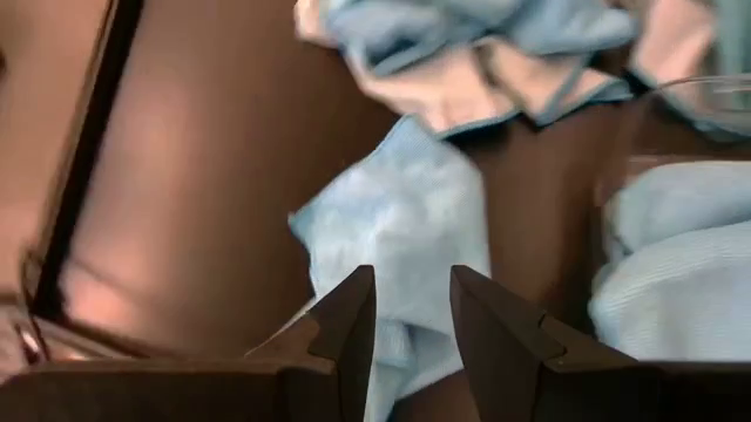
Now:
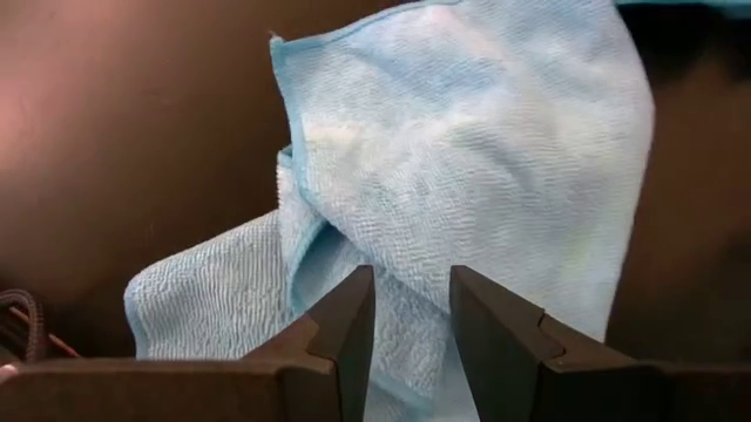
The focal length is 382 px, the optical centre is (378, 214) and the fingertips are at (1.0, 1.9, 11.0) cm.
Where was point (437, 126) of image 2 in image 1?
[373, 232]
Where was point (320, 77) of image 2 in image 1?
[316, 225]
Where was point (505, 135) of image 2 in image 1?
[404, 227]
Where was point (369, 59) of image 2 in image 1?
[334, 207]
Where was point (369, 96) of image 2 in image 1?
[340, 226]
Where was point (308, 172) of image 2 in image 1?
[321, 278]
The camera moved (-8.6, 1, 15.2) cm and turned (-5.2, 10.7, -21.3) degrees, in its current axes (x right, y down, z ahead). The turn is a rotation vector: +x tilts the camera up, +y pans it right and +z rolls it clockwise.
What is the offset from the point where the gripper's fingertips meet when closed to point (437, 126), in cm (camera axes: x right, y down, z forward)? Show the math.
Same point in image 1: (373, 232)
Lens distortion: small
Corrected for the turn = (373, 232) rotated by (5.2, -10.7, 21.3) degrees = (302, 182)
Parallax in x = 302 - 437 = -135 px
Pixels from centre = 302 - 378 = -76 px
Depth = (focal length * move right - pixels from centre * move ahead) / parallax = (382 * (-8.6) - (-76) * 15.2) / (-135) = (-3285.2 - (-1155.2)) / (-135) = -2130 / (-135) = 15.8 cm
Right of the camera = (x - centre x) * depth / focal length = (437 - 378) * 15.8 / 382 = 2.4 cm
Down from the camera = (y - centre y) * depth / focal length = (126 - 214) * 15.8 / 382 = -3.6 cm
From the fingertips = (right, down, depth) - fingertips = (2.4, -3.6, 15.8) - (1.0, 1.9, 11.0) = (1.4, -5.5, 4.8) cm
Would closing now pinch that exact spot? no
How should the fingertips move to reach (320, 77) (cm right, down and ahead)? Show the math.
Same point in image 1: (316, 225)
Lens distortion: small
Corrected for the turn = (316, 225) rotated by (5.2, -10.7, 21.3) degrees = (248, 152)
Parallax in y = 152 - 77 = 75 px
Pixels from centre = 152 - 214 = -62 px
Depth = (focal length * move down - pixels from centre * move ahead) / parallax = (382 * 1 - (-62) * 15.2) / 75 = (382 - (-942.4)) / 75 = 1324.4 / 75 = 17.7 cm
Right of the camera = (x - centre x) * depth / focal length = (320 - 378) * 17.7 / 382 = -2.7 cm
Down from the camera = (y - centre y) * depth / focal length = (77 - 214) * 17.7 / 382 = -6.3 cm
From the fingertips = (right, down, depth) - fingertips = (-2.7, -6.3, 17.7) - (1.0, 1.9, 11.0) = (-3.7, -8.2, 6.7) cm
Would closing now pinch that exact spot? no
